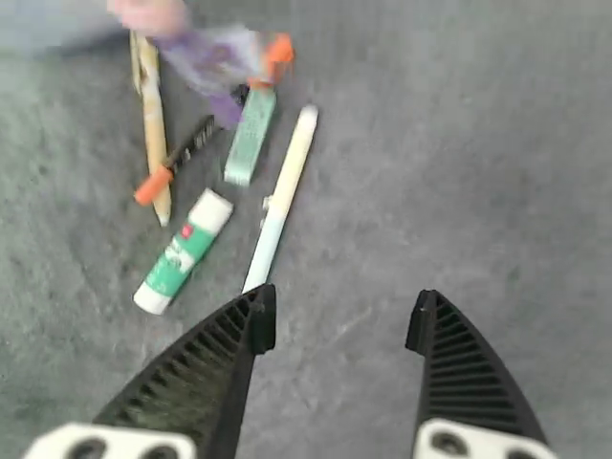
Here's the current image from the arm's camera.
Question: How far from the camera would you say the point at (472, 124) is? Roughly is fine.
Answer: Roughly 0.29 metres.

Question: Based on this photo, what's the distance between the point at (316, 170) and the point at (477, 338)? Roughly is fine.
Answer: Roughly 0.20 metres.

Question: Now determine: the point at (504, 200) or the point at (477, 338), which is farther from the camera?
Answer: The point at (504, 200).

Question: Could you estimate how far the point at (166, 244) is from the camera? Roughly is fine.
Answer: Roughly 0.28 metres.

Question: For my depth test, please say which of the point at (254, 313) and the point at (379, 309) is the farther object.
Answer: The point at (379, 309).

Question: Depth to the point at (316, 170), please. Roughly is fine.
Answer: Roughly 0.29 metres.

